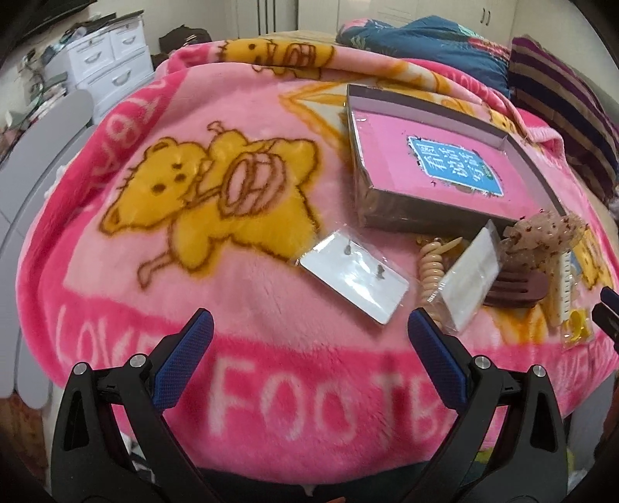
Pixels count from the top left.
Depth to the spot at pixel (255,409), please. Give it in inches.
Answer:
About 4.3 in.
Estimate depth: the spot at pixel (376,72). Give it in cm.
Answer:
36.0 cm from the camera.
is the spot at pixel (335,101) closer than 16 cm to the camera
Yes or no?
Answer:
No
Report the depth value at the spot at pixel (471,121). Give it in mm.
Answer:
Around 280 mm.
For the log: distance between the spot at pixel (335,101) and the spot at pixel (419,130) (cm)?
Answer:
It's about 12.9 cm.
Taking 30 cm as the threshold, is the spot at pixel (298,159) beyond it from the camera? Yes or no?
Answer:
No
